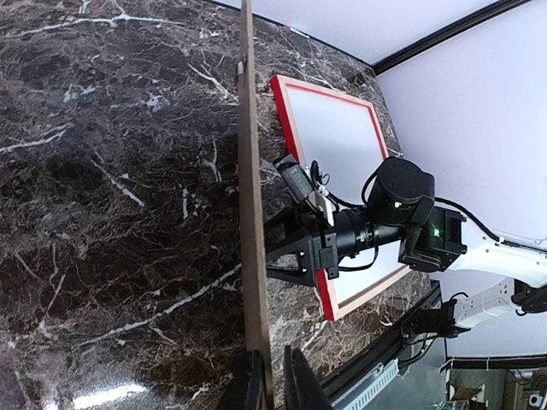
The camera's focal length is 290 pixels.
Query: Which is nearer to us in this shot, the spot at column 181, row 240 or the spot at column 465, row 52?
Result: spot at column 181, row 240
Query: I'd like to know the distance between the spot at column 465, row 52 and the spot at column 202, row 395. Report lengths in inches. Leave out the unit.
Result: 40.3
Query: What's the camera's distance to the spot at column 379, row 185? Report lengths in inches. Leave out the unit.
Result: 11.6
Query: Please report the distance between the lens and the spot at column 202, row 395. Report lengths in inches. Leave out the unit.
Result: 12.0
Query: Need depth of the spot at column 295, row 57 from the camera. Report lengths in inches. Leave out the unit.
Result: 22.5
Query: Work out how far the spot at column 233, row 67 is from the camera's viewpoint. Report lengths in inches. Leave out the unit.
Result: 17.9
